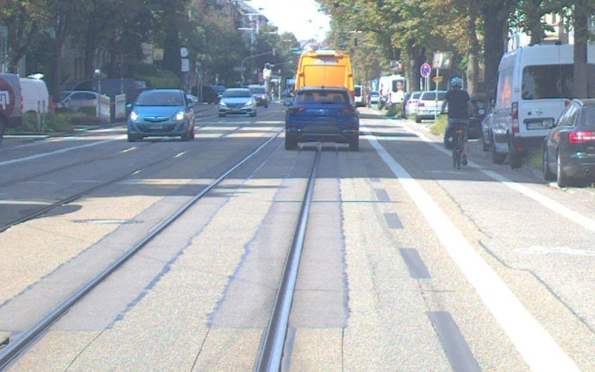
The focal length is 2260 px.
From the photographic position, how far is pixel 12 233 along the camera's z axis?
21.8m

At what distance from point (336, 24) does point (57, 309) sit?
189 feet

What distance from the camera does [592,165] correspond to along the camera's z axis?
35262 millimetres

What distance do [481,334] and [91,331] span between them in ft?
7.59

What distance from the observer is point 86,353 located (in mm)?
12505

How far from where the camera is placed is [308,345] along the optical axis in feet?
42.0

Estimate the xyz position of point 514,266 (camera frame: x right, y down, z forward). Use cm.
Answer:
(177, 65, 1835)

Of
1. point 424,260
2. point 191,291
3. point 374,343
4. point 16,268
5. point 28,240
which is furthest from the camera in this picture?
point 28,240

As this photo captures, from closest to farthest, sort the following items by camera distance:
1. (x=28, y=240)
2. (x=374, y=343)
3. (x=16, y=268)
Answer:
1. (x=374, y=343)
2. (x=16, y=268)
3. (x=28, y=240)

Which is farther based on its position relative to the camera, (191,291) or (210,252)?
(210,252)

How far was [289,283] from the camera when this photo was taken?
1678 centimetres

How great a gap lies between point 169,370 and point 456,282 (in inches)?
215

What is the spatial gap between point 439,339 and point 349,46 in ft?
194

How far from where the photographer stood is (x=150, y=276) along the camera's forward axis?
1730 centimetres

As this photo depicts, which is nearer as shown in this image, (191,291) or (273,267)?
(191,291)

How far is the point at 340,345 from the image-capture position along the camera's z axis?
12.8m

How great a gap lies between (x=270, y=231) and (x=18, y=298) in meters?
7.18

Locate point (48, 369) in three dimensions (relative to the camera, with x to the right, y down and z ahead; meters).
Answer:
(-1.28, 0.94, 11.73)

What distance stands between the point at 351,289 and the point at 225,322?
7.25 ft

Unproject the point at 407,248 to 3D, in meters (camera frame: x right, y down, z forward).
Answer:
(0.98, 0.55, 20.16)

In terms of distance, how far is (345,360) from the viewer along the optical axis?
12194 mm

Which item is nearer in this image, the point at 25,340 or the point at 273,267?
the point at 25,340

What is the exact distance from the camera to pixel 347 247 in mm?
20188
